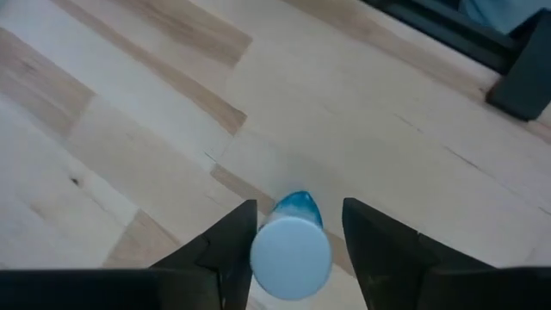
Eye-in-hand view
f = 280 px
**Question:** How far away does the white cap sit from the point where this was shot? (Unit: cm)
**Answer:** 7.6 centimeters

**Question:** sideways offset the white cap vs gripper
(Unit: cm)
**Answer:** 0.6 centimeters to the left

